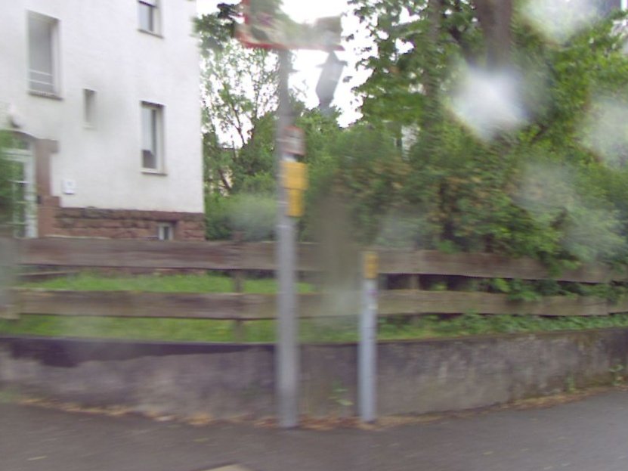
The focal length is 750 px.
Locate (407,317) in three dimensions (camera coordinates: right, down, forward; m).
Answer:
(0.92, 0.80, 7.85)

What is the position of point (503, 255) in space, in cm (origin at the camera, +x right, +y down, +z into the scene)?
(203, 22, 875)

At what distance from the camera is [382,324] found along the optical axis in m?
7.74

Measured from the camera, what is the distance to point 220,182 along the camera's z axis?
39191 mm

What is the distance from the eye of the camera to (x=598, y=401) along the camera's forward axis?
830cm

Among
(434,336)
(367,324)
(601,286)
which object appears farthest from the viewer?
(601,286)

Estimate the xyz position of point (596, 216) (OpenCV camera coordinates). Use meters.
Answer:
(3.31, -0.21, 9.78)

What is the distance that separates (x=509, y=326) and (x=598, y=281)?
227 centimetres

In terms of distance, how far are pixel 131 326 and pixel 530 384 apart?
425 centimetres

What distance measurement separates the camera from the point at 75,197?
1529 cm

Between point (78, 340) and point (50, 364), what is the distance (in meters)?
0.30

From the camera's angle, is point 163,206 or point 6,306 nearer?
point 6,306

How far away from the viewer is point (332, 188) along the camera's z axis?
8.03 meters

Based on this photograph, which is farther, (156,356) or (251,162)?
(251,162)

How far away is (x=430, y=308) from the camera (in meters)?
7.92

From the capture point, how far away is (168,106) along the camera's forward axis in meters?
18.1

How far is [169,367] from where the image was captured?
19.3ft

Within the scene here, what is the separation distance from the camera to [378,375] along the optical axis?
660 cm

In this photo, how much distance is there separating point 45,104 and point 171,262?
379 inches

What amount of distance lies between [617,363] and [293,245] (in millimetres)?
5031

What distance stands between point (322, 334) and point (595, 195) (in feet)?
15.5

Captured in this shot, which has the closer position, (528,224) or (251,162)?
(528,224)

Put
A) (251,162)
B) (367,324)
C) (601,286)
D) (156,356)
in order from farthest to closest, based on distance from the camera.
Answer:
(251,162) > (601,286) > (367,324) > (156,356)
